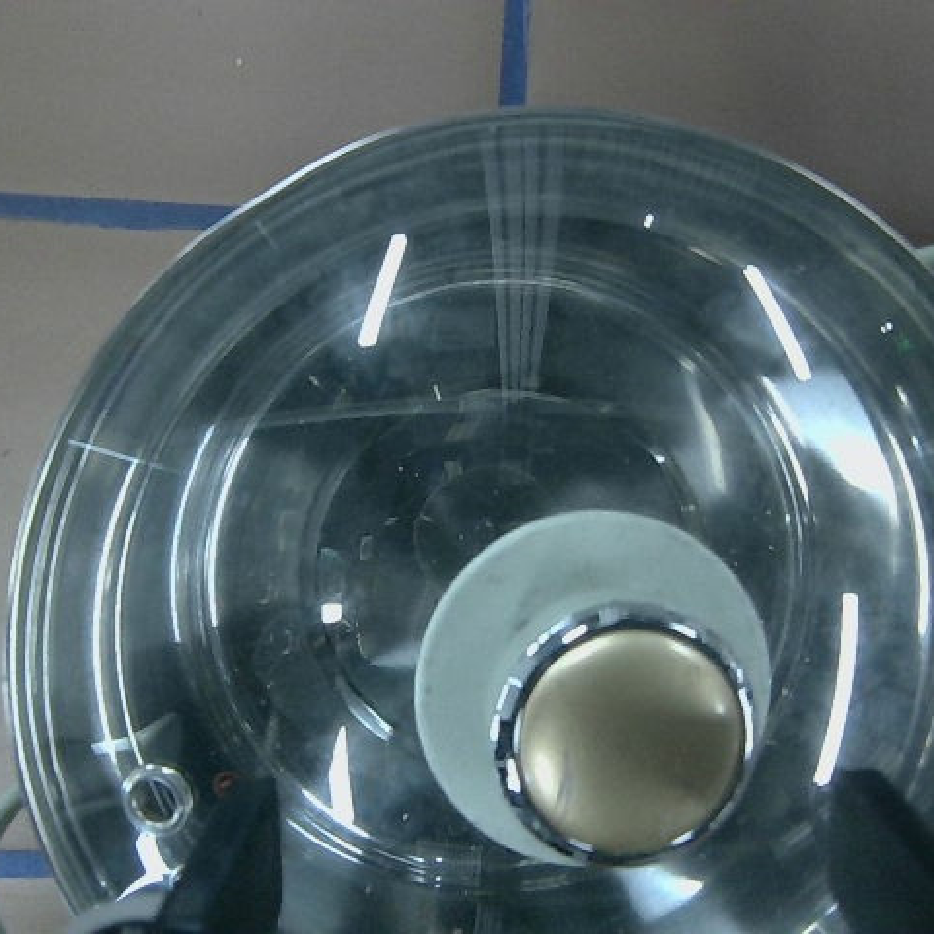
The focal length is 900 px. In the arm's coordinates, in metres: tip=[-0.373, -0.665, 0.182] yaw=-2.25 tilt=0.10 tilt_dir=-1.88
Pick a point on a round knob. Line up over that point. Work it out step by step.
Round knob: at (629, 736)
Going straight down, the gripper lands at: (547, 793)
Gap right in the image ≈ 0.011 m
Gap up in the image ≈ 0.014 m
Image right, in the arm's axes = (cos(yaw), sin(yaw)) = (cos(-2.25), sin(-2.25)) = (-0.628, -0.778)
Image up, in the arm's axes = (-sin(yaw), cos(yaw)) = (0.778, -0.628)
Move = gap right × image right + gap up × image up = 0.011 × (-0.628, -0.778) + 0.014 × (0.778, -0.628) = (0.004, -0.017) m
Goal = tip + move = (-0.373, -0.665) + (0.004, -0.017) = (-0.369, -0.682) m
Length of the move = √(0.004² + (-0.017)²) = 0.017 m
Lined up to begin with (within 0.02 m)? 0.017 < 0.02, so yes
